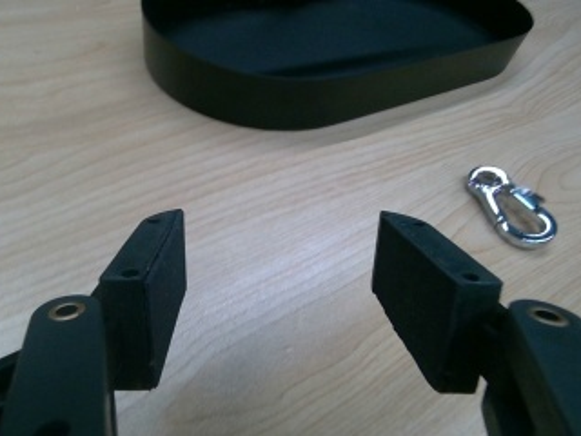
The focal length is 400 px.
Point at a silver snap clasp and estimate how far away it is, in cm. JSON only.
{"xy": [512, 208], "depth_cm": 19.0}
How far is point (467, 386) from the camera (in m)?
0.074
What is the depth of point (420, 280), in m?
0.081
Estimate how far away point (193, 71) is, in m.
0.199
